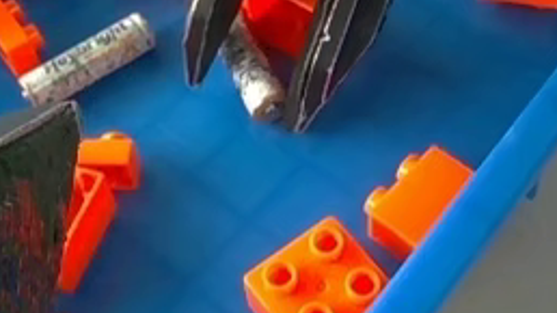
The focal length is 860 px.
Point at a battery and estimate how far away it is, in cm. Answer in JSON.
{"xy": [124, 39], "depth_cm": 27.5}
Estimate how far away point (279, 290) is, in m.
0.210
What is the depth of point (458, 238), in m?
0.189
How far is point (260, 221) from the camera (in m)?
0.244
